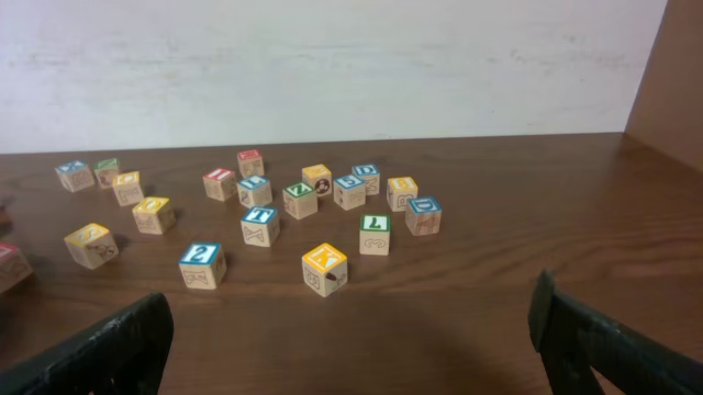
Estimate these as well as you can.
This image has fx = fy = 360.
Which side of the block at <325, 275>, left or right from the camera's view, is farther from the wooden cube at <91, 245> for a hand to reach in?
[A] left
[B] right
B
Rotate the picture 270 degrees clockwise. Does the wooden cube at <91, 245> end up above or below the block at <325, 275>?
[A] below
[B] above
A
